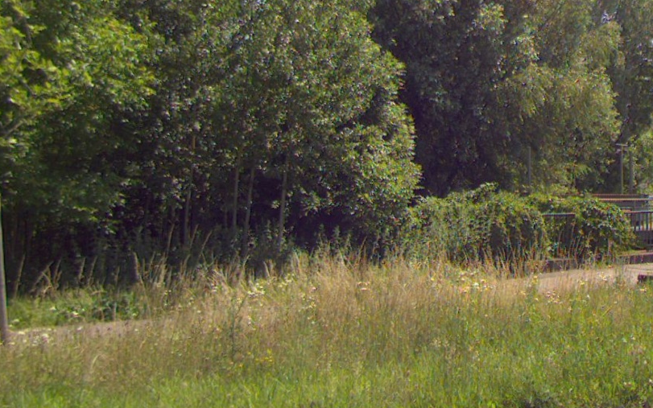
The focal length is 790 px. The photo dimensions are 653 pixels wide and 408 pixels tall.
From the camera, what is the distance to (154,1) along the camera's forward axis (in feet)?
61.5

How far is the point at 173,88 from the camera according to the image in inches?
724

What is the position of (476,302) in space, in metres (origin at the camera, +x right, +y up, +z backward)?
(1.41, -0.89, -7.33)

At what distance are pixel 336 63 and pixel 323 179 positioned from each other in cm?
251

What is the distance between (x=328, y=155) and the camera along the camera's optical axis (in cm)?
1783

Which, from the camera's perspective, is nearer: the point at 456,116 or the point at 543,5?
the point at 456,116

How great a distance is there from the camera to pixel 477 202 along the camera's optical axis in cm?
1869

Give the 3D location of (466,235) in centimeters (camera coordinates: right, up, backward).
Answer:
(324, -69, -1798)

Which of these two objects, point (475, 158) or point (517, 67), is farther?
point (475, 158)

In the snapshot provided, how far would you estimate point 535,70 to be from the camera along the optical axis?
2589 centimetres

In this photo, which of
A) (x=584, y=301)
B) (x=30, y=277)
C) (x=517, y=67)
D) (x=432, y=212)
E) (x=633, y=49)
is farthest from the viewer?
(x=633, y=49)

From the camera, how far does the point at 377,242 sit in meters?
19.0

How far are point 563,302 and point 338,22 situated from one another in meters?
15.2

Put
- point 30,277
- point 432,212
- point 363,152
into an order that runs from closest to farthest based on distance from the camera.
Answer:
point 30,277, point 363,152, point 432,212

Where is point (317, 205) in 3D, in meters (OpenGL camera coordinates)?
(-0.17, -0.03, -19.51)

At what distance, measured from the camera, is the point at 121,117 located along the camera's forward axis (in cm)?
1987

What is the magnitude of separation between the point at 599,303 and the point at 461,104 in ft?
71.8

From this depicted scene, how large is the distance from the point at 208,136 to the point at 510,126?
14.8m

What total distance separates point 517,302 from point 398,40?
2240cm

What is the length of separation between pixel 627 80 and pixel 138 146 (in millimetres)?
33209

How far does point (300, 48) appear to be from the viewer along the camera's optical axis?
17328 millimetres

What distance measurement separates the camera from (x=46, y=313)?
1393cm

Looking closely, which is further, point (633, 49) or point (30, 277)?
point (633, 49)
